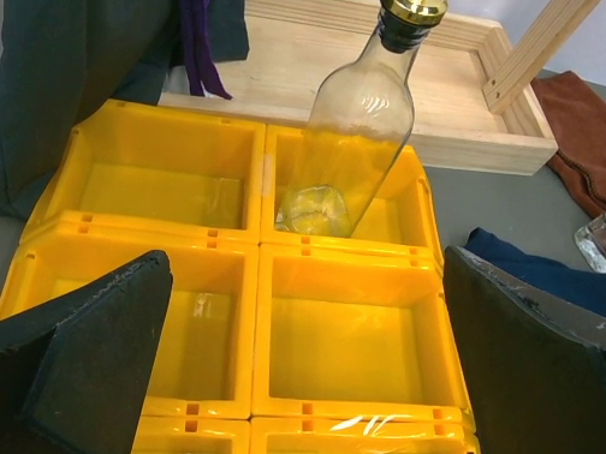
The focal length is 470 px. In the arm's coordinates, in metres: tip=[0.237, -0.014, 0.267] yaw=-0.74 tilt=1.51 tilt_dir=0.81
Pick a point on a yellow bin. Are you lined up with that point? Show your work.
Yellow bin: at (356, 342)
Spot straight below the gripper: (238, 396)
Gap right in the picture ≈ 0.104 m
Gap up in the picture ≈ 0.068 m
Picture right, in the arm's axes = (cos(yaw), sin(yaw)) = (cos(-0.74), sin(-0.74)) = (0.738, -0.674)
Picture up, in the arm's axes = (-sin(yaw), cos(yaw)) = (0.674, 0.738)
Move = gap right × picture right + gap up × picture up = 0.104 × (0.738, -0.674) + 0.068 × (0.674, 0.738) = (0.123, -0.020) m
Target = tip + move = (0.237, -0.014) + (0.123, -0.020) = (0.360, -0.034) m
Distance to move = √(0.123² + (-0.020)²) = 0.125 m
Lined up (within 0.02 m)? 0.125 ≥ 0.02, so no
